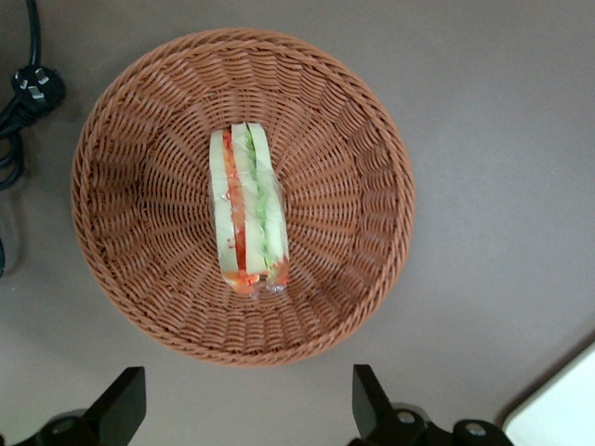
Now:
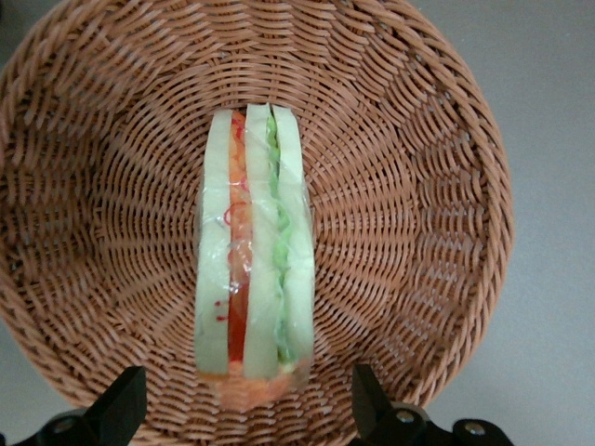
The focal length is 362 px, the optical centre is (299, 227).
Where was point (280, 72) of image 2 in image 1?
[250, 100]
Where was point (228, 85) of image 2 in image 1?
[217, 113]
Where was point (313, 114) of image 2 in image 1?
[276, 124]
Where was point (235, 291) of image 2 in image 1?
[237, 233]
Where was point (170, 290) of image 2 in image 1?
[200, 256]
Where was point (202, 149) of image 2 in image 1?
[206, 158]
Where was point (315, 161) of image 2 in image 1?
[282, 154]
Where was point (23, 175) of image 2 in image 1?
[99, 192]
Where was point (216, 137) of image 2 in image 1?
[214, 149]
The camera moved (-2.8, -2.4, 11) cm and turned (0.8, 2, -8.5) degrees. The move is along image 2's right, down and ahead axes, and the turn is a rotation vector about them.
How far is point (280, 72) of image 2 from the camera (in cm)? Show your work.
Match in image 1: (250, 100)
Lens distortion: small
Corrected for the turn = (250, 100) rotated by (-0.8, -2, 8.5) degrees = (256, 98)
Parallax in y = 98 - 72 = 26 px
Pixels from centre = 98 - 227 = -129 px
Depth = (focal length * move down - pixels from centre * move ahead) / parallax = (362 * (-2.4) - (-129) * 11) / 26 = (-868.8 - (-1419)) / 26 = 550.2 / 26 = 21.2 cm
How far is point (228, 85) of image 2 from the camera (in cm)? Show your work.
Match in image 1: (217, 113)
Lens distortion: small
Corrected for the turn = (217, 113) rotated by (-0.8, -2, 8.5) degrees = (222, 106)
Parallax in y = 106 - 85 = 21 px
Pixels from centre = 106 - 227 = -121 px
Depth = (focal length * move down - pixels from centre * move ahead) / parallax = (362 * (-2.4) - (-121) * 11) / 21 = (-868.8 - (-1331)) / 21 = 462.2 / 21 = 22.0 cm
